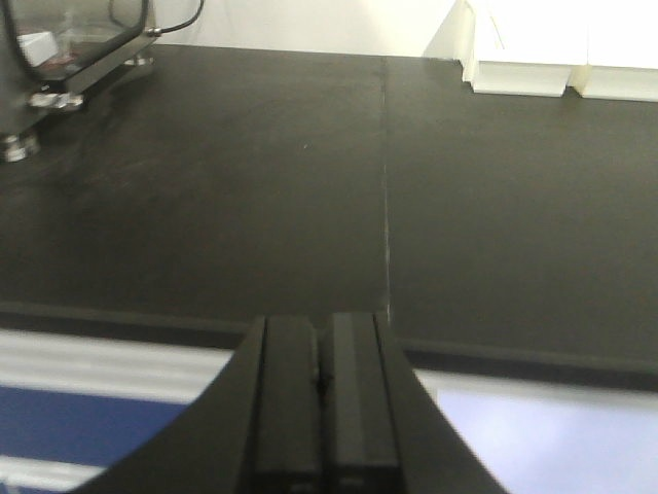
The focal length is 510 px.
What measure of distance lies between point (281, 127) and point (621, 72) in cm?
48.8

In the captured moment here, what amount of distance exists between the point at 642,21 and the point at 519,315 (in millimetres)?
763

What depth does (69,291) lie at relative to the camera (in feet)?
1.201

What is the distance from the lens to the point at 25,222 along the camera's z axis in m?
0.438

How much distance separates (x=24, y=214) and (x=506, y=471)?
1.427 feet

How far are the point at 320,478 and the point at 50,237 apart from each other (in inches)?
16.26

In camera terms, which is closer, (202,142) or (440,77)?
(202,142)

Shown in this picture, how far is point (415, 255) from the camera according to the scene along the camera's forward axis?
410 millimetres

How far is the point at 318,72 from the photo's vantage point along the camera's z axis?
33.17 inches

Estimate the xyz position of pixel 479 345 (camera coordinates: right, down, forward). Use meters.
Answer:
(0.103, 0.078, 0.329)

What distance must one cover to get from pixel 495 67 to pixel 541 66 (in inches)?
2.47

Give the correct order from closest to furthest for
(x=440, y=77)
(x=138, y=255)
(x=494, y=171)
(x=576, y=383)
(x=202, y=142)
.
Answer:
(x=576, y=383) < (x=138, y=255) < (x=494, y=171) < (x=202, y=142) < (x=440, y=77)

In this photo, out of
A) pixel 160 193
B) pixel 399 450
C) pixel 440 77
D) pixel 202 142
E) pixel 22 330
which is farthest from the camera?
pixel 440 77

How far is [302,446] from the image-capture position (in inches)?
3.04

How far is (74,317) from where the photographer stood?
348 millimetres

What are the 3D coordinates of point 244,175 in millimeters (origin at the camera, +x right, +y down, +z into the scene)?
(-77, -51, 522)

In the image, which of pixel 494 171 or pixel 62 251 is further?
pixel 494 171

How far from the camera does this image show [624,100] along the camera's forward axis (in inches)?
29.71

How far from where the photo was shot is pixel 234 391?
0.286 ft

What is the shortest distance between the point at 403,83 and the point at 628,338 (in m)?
0.551

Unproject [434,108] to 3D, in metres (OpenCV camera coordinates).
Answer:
(0.159, -0.160, 0.703)

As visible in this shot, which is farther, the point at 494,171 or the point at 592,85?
the point at 592,85

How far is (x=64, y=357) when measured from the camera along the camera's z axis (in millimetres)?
379
